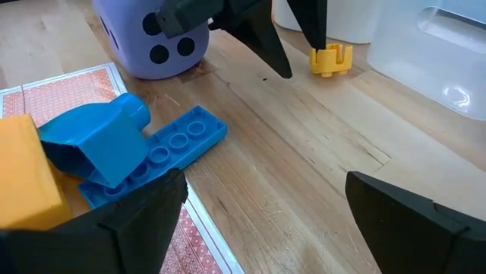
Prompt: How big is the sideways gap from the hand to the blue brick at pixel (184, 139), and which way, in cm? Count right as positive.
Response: -5.1

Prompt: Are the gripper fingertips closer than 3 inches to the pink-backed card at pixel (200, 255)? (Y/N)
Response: Y

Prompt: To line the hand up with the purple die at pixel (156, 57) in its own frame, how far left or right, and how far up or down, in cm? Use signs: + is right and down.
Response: [-8.5, -4.6]

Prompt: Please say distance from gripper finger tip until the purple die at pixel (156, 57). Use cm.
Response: 15.9

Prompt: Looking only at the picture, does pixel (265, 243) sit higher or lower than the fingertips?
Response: lower

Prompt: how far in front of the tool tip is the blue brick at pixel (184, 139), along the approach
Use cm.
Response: 6.7

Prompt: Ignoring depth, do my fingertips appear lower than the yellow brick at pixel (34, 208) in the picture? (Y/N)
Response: N

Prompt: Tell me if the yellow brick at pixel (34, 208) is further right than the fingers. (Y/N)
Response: N

